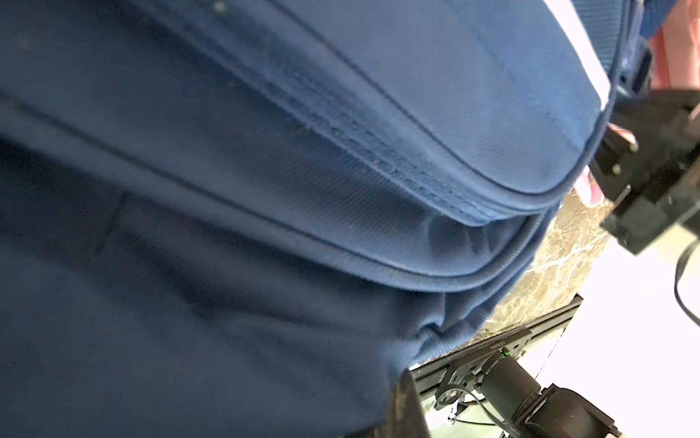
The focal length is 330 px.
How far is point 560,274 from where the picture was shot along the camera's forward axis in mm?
480

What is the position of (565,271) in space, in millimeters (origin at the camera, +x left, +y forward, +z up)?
(-335, 488, -76)

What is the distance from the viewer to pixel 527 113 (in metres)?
0.08

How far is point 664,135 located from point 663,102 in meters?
0.03

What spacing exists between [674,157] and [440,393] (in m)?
0.34

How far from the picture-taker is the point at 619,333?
587mm

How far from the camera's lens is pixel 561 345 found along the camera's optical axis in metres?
0.67

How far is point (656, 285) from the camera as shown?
534 millimetres

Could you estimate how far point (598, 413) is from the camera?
35.8 centimetres

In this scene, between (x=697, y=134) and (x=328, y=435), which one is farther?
(x=697, y=134)

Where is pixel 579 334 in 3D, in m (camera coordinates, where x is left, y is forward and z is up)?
(-0.467, 0.642, -0.218)

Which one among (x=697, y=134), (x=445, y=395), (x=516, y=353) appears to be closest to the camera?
(x=697, y=134)

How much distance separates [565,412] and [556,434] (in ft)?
0.08

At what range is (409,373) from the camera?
8.8 cm

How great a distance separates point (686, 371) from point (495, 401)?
1.229 feet

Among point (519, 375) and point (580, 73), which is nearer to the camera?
point (580, 73)

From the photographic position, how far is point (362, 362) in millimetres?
83

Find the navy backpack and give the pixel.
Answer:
(272, 156)
